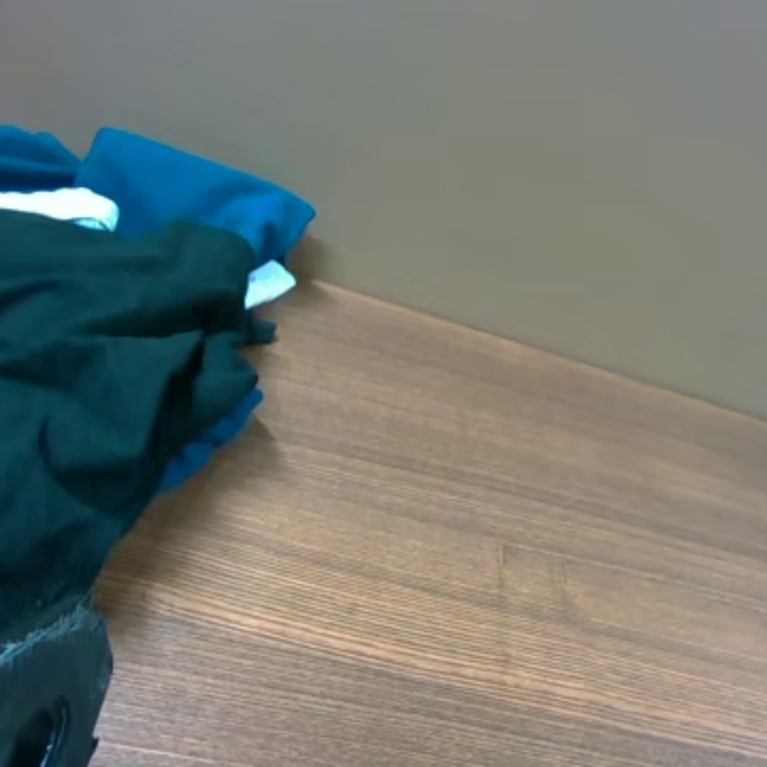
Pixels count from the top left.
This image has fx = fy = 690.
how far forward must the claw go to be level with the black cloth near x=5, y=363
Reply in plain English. The forward offset of the black cloth near x=5, y=363 from the gripper's fingertips along the tool axis is 20.1 centimeters.
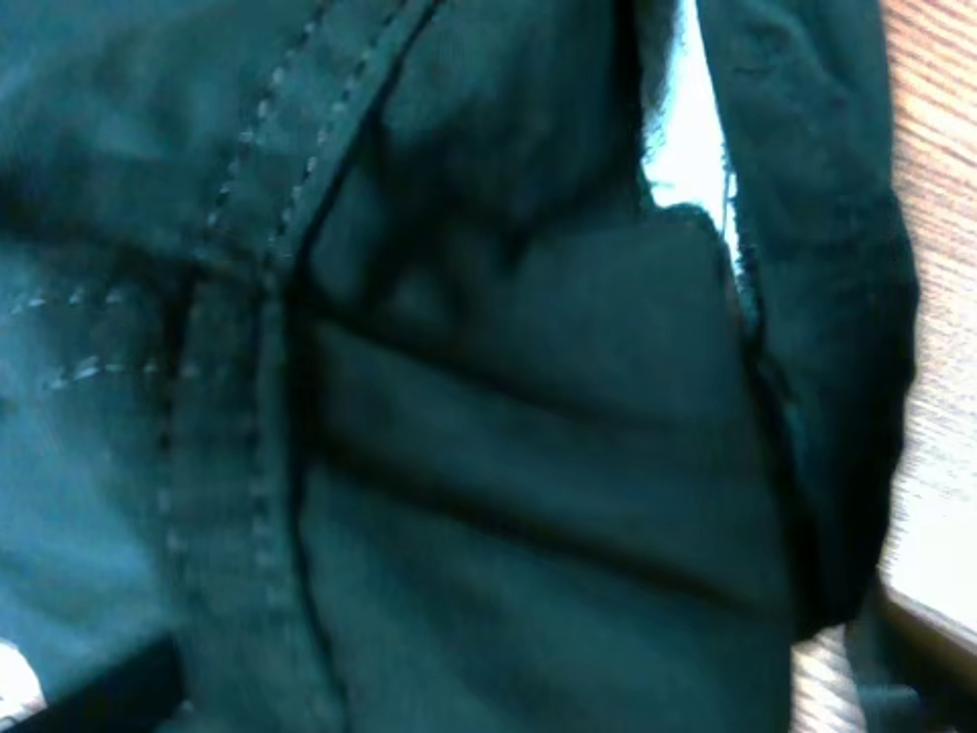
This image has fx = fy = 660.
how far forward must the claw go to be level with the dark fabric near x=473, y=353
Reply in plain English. The forward offset of the dark fabric near x=473, y=353 from the gripper's fingertips along the tool axis is 8.7 centimeters.
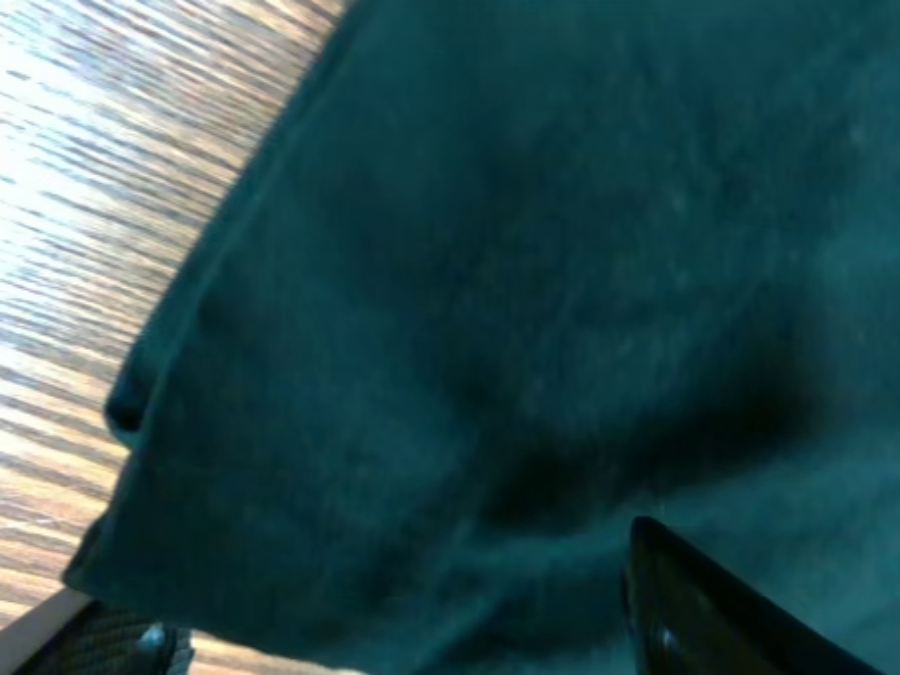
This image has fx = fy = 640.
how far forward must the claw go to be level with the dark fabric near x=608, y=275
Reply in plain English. The forward offset of the dark fabric near x=608, y=275 from the gripper's fingertips along the tool axis is 1.8 centimeters.
